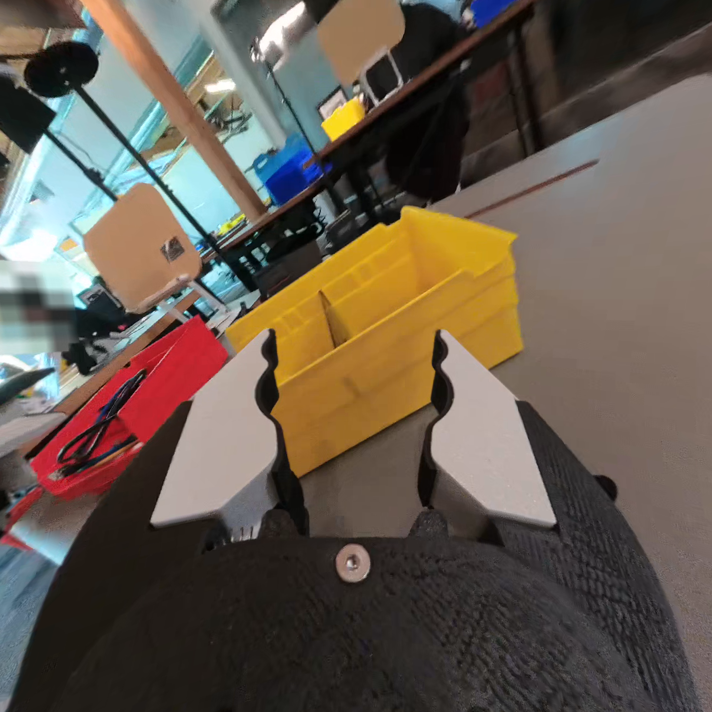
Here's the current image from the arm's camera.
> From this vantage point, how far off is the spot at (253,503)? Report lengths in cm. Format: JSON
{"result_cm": 6.7}
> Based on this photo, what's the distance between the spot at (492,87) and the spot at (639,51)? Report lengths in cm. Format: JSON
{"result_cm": 117.4}
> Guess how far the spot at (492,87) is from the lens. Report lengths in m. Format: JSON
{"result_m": 2.952}
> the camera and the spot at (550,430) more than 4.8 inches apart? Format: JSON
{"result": false}
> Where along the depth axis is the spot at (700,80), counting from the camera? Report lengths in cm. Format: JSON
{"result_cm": 41.8}
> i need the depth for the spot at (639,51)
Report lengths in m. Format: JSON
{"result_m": 2.598}
